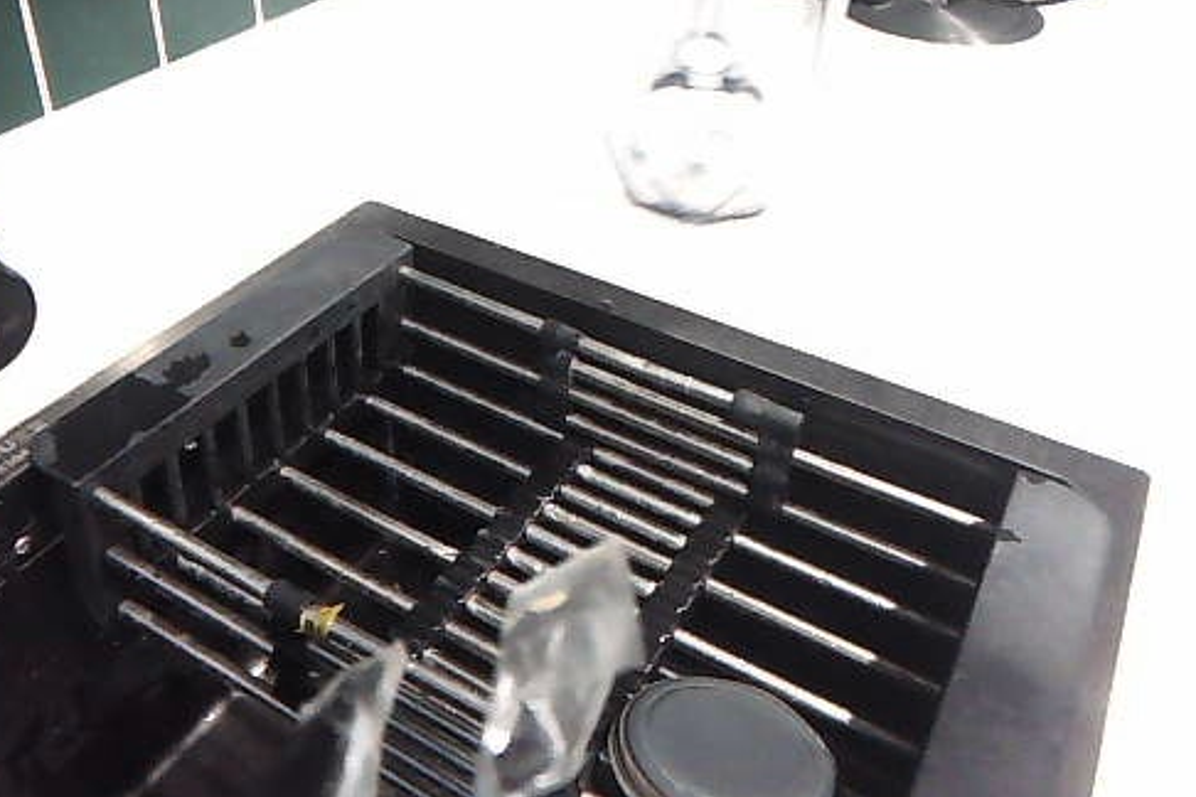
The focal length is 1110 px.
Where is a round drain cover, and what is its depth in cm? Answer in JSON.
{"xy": [722, 766], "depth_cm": 39.2}
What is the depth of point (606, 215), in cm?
61.6
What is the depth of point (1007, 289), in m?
0.570
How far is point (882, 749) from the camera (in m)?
0.409
